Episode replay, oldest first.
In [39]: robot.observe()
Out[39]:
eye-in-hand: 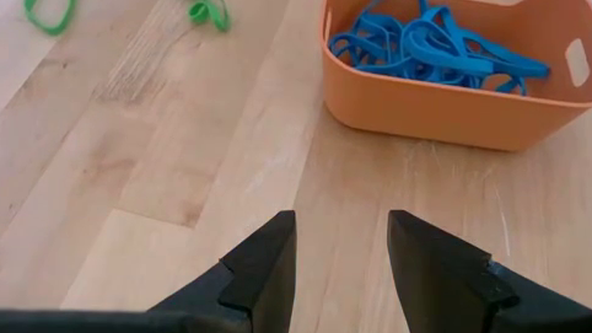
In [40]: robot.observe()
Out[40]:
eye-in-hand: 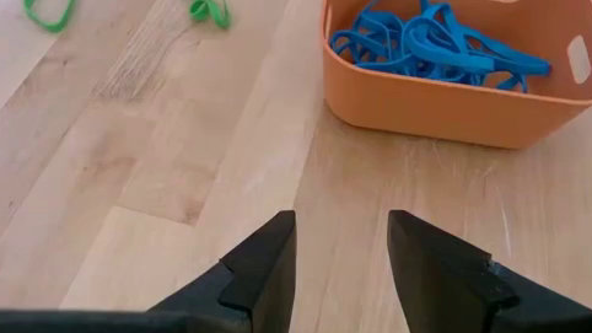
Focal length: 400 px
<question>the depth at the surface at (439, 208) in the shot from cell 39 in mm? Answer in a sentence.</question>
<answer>The distance between the lens and the surface at (439, 208) in the shot from cell 39 is 223 millimeters.</answer>
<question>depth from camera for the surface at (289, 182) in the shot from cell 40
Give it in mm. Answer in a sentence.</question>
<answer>Looking through the camera, the surface at (289, 182) in the shot from cell 40 is about 226 millimeters away.</answer>
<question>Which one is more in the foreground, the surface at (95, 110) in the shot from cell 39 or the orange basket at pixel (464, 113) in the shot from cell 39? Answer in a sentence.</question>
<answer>Between the surface at (95, 110) in the shot from cell 39 and the orange basket at pixel (464, 113) in the shot from cell 39, the one more in the foreground is the orange basket at pixel (464, 113) in the shot from cell 39.</answer>
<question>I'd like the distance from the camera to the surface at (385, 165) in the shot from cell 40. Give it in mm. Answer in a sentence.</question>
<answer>From where the picture was taken, the surface at (385, 165) in the shot from cell 40 is about 234 millimeters away.</answer>
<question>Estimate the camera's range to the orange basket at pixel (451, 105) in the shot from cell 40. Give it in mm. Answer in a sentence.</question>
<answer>Along the camera's viewing axis, the orange basket at pixel (451, 105) in the shot from cell 40 is 204 millimeters out.</answer>
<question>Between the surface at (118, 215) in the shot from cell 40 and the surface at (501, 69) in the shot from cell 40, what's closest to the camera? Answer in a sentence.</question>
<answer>Of the surface at (118, 215) in the shot from cell 40 and the surface at (501, 69) in the shot from cell 40, nearest the camera position is the surface at (118, 215) in the shot from cell 40.</answer>
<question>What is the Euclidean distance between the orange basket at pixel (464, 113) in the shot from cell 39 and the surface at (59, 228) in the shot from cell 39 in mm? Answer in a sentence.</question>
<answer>The distance of the orange basket at pixel (464, 113) in the shot from cell 39 from the surface at (59, 228) in the shot from cell 39 is about 221 millimeters.</answer>
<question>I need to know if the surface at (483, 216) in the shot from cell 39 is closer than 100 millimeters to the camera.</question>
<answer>No</answer>
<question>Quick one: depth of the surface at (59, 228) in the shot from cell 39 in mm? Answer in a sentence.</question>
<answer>The scene depth at the surface at (59, 228) in the shot from cell 39 is 210 millimeters.</answer>
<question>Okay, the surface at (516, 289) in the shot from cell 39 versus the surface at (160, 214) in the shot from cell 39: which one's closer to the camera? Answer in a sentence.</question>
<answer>Of the surface at (516, 289) in the shot from cell 39 and the surface at (160, 214) in the shot from cell 39, the one in front from the camera's view is the surface at (516, 289) in the shot from cell 39.</answer>
